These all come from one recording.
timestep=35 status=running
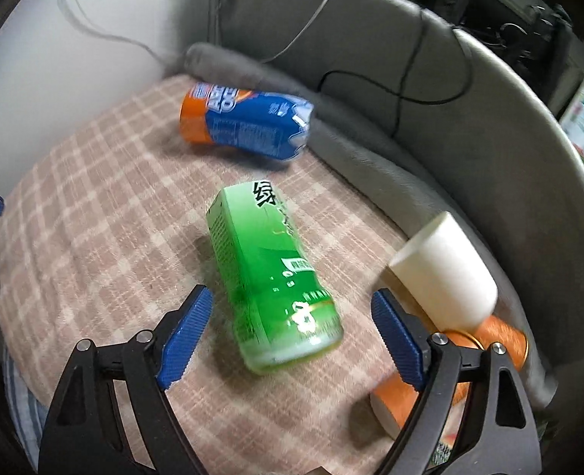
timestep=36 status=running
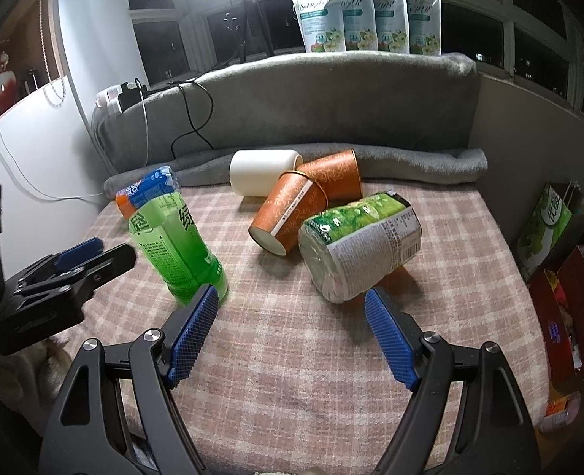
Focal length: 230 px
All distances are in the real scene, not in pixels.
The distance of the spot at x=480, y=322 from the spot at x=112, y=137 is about seventy-five centimetres.
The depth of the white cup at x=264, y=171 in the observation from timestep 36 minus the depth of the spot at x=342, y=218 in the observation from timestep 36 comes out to thirteen centimetres.
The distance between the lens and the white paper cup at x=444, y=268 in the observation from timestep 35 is fifteen centimetres.
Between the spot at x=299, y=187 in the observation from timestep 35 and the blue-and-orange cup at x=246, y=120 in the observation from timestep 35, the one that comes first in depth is the blue-and-orange cup at x=246, y=120 in the observation from timestep 35.
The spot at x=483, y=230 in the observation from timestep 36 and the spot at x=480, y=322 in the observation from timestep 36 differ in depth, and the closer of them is the spot at x=480, y=322 in the observation from timestep 36.
